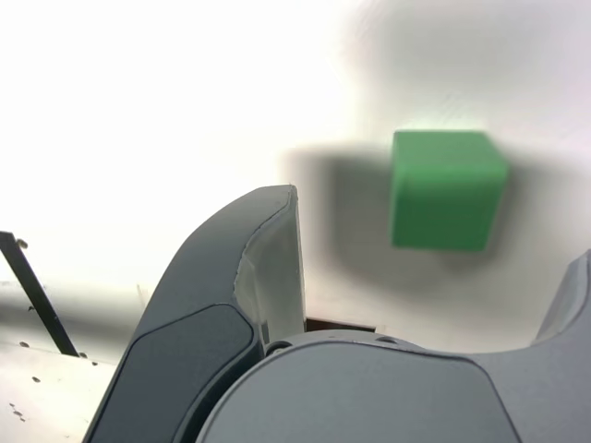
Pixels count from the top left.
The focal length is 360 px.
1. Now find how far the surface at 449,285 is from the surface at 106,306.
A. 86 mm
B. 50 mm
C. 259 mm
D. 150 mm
C. 259 mm
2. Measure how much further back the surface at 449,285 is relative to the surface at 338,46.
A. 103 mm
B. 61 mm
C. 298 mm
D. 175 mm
B. 61 mm
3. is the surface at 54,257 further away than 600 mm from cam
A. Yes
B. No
B. No
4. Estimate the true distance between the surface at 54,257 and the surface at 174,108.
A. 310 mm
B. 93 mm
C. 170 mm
C. 170 mm
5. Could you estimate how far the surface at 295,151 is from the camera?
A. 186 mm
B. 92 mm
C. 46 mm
A. 186 mm
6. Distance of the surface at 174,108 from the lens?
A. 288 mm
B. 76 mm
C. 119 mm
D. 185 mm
D. 185 mm
